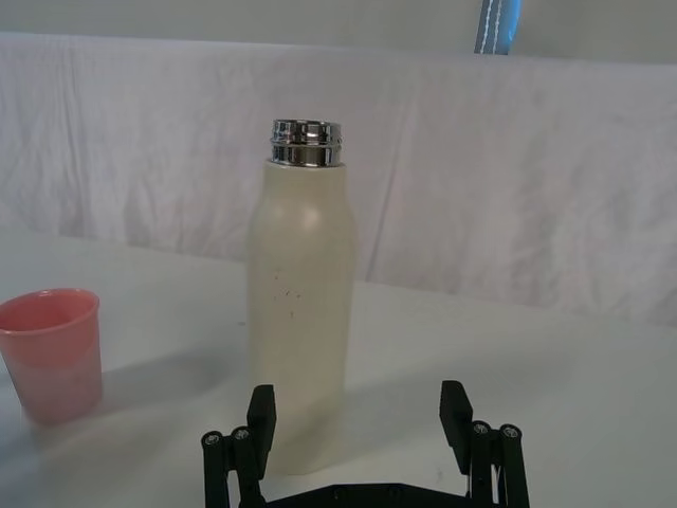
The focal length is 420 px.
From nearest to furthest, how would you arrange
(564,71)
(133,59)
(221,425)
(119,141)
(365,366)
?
(221,425) → (365,366) → (564,71) → (133,59) → (119,141)

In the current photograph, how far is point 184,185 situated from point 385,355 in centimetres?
44.8

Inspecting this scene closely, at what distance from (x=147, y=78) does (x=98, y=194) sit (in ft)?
0.726

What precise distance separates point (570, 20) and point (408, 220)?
1.480 ft

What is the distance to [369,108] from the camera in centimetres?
57.0

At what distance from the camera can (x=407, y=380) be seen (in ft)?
1.258

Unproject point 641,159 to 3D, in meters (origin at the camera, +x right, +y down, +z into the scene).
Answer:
(0.382, -0.129, 0.526)

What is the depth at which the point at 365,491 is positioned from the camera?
129 millimetres

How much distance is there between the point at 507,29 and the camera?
27.07 inches

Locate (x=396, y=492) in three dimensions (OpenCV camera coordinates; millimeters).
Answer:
(17, 72, 129)

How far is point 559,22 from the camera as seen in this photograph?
69.2 centimetres

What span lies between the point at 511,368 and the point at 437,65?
1.260 feet

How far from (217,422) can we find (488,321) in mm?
331

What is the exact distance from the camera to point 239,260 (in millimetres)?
696

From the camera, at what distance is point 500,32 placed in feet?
2.269

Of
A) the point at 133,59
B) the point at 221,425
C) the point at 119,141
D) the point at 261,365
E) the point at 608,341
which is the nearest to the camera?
the point at 261,365

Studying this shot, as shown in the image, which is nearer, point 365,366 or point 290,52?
point 365,366

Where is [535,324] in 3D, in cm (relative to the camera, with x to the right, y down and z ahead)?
(23.4, 7.7, 50.2)

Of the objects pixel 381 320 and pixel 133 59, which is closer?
pixel 381 320

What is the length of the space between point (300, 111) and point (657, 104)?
17.84 inches

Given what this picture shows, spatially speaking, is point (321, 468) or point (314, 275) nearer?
point (314, 275)

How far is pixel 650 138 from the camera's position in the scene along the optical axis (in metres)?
0.517

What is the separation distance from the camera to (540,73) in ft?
1.695
